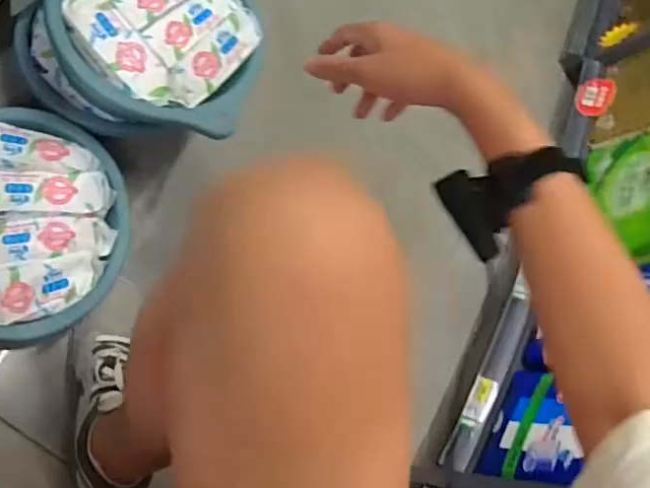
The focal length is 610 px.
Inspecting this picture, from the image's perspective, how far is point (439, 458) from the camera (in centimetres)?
90.2

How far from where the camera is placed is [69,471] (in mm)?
631

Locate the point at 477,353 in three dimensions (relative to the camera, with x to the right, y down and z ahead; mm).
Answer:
(259, 176, 991)

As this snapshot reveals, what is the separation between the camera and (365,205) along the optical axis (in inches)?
12.32

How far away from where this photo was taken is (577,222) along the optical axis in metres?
0.366

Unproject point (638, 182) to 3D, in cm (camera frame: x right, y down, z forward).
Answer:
(60.1, -13.7, 104.8)

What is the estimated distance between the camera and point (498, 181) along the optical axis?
0.408 metres

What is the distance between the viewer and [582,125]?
1300mm

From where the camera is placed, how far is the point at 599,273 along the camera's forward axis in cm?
35.2

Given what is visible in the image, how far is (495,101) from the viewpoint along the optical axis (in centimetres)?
41.1

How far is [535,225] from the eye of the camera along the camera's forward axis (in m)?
0.379
